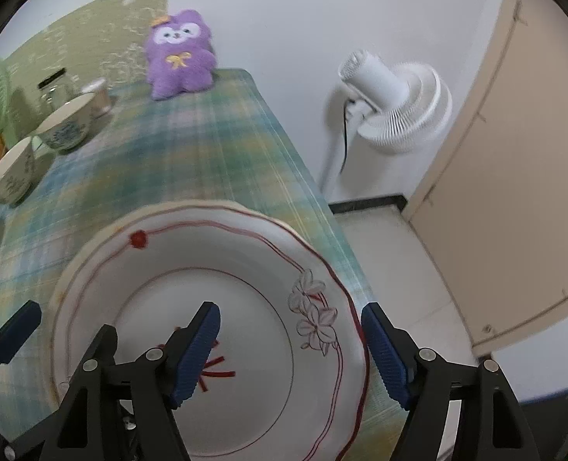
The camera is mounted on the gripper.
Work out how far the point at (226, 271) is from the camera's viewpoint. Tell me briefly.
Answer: The camera is 13.9 cm from the point at (226, 271).
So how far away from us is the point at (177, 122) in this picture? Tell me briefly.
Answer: 30.1 cm or so.
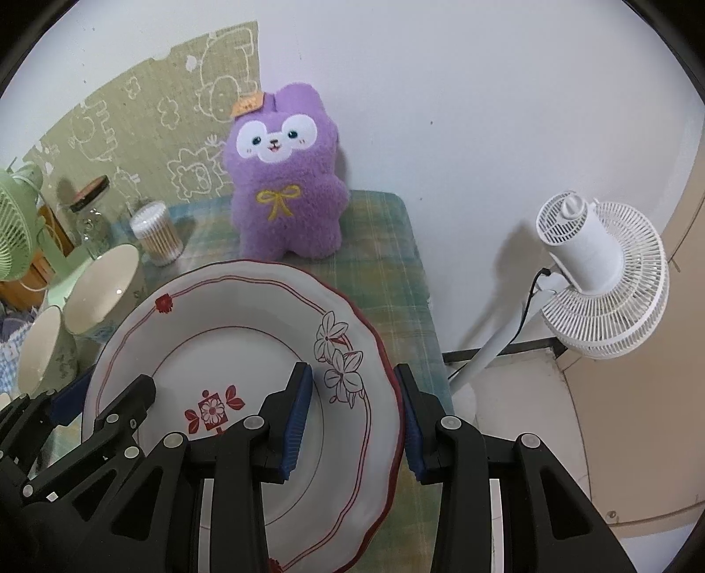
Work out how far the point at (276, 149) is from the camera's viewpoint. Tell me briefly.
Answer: The camera is 23.8 cm from the point at (276, 149).
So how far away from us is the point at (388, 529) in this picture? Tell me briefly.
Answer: 14.0 cm or so.
